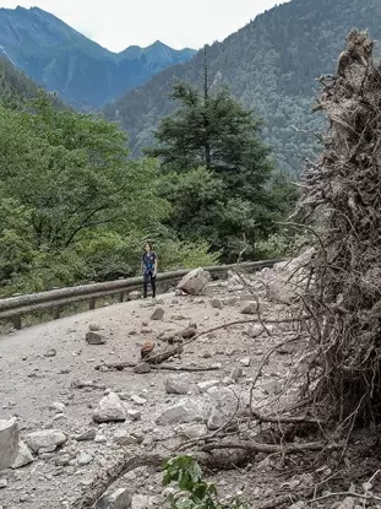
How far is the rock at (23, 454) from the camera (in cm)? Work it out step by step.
Endpoints: (22, 440), (12, 468)
Actual size ≈ 23.7 cm
Size in the image = √((22 - 12)² + (468 - 440)²) = 30 px
Focal length ≈ 550 px
Distance from the camera = focal length × actual size / size in the image = 550 × 23.7 / 30 = 434.5 cm
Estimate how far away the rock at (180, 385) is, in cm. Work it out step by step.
Endpoints: (164, 385), (196, 385)
Actual size ≈ 35.9 cm
Size in the image = 196 - 164 = 32 px
Distance from the camera = focal length × actual size / size in the image = 550 × 35.9 / 32 = 617.0 cm
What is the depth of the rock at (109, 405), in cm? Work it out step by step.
Endpoints: (91, 415), (127, 415)
Actual size ≈ 34.1 cm
Size in the image = 127 - 91 = 36 px
Distance from the camera = focal length × actual size / size in the image = 550 × 34.1 / 36 = 521.0 cm
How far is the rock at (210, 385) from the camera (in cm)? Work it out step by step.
Endpoints: (197, 388), (220, 382)
Actual size ≈ 26.0 cm
Size in the image = √((220 - 197)² + (388 - 382)²) = 24 px
Distance from the camera = focal length × actual size / size in the image = 550 × 26.0 / 24 = 595.8 cm
